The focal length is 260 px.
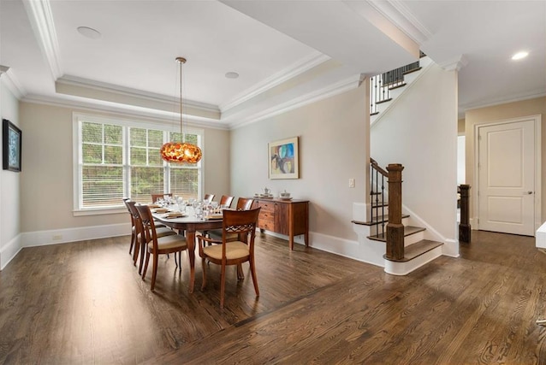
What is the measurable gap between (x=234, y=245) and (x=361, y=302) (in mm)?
1389

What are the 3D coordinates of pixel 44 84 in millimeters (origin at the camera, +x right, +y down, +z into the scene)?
(-3566, -1532, 4026)

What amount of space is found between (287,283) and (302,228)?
1.62 metres

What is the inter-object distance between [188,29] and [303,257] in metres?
3.39

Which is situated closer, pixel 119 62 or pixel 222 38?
pixel 222 38

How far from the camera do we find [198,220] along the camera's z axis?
113 inches

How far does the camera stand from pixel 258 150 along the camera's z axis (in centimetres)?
591

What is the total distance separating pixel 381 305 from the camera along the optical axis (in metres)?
2.41

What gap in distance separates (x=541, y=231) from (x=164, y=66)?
4578 mm

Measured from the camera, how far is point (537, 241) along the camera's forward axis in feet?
5.37

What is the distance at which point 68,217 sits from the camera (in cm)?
492

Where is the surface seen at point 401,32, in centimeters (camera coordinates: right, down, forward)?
(143, -166, 286)

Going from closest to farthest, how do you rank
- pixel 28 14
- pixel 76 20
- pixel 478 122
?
1. pixel 28 14
2. pixel 76 20
3. pixel 478 122

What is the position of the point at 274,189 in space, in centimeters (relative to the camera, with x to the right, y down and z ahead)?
(3, 15, 549)

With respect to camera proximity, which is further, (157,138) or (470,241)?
(157,138)

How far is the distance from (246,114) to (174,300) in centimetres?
422

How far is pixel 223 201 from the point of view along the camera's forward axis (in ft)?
15.2

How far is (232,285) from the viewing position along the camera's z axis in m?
2.91

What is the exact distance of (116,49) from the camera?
11.3 ft

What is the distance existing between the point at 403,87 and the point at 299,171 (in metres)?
2.31

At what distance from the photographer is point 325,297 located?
2605 millimetres

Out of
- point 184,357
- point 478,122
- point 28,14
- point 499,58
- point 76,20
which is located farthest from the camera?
point 478,122

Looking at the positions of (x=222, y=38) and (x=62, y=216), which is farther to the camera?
(x=62, y=216)
